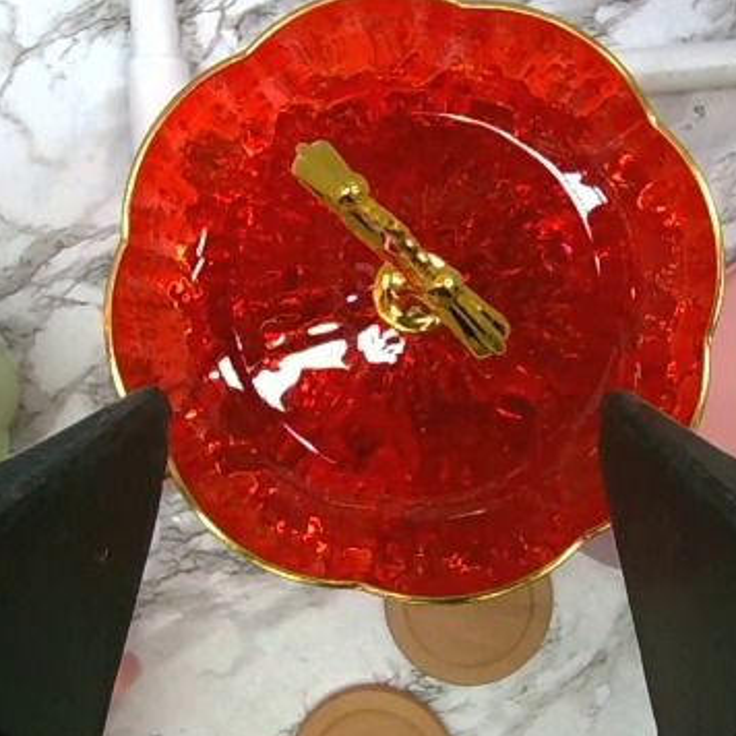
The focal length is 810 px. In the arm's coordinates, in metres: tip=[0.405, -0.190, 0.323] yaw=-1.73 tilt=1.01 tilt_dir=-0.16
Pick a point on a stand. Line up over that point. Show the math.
Stand: pixel (412, 110)
Spot straight below the gripper: (407, 416)
Error right in the picture ≈ 0.005 m
Error up in the picture ≈ 0.084 m
Picture right, in the arm's axes = (cos(yaw), sin(yaw)) = (cos(-1.73), sin(-1.73)) = (-0.159, -0.987)
Picture up, in the arm's axes = (-sin(yaw), cos(yaw)) = (0.987, -0.159)
Move = error right · picture right + error up · picture up = 0.005 · (-0.159, -0.987) + 0.084 · (0.987, -0.159) = (0.082, -0.018) m
New position = tip + move = (0.405, -0.190) + (0.082, -0.018) = (0.487, -0.208) m
Length of the move = √(0.082² + (-0.018)²) = 0.084 m
Lined up before moving (within 0.02 m)? 0.084 ≥ 0.02, so no
